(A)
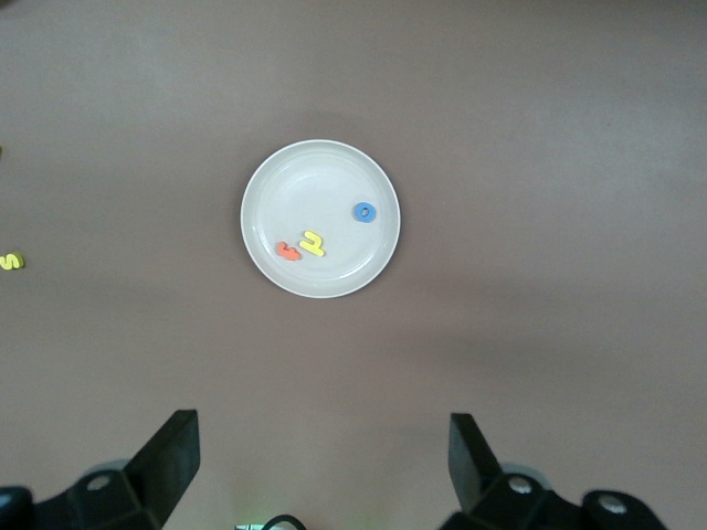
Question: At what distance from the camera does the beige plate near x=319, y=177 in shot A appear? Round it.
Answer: 54 cm

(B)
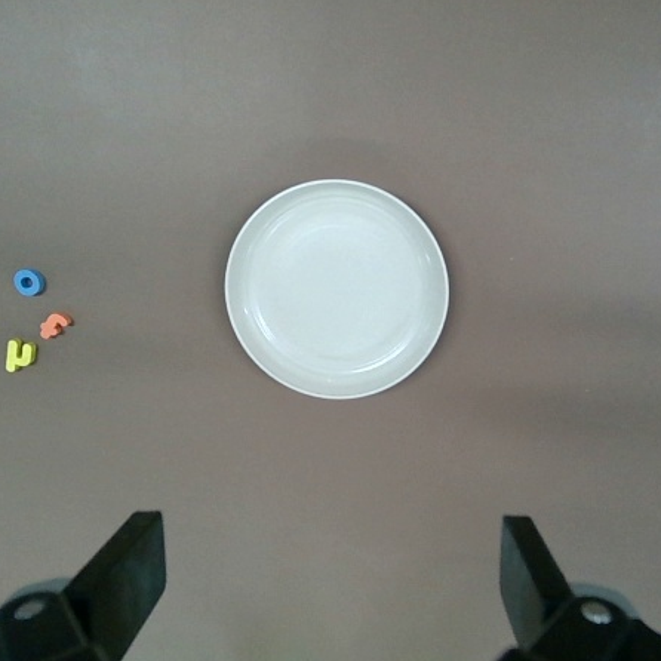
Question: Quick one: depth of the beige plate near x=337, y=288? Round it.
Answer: 53 cm

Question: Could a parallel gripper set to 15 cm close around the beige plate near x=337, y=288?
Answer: No

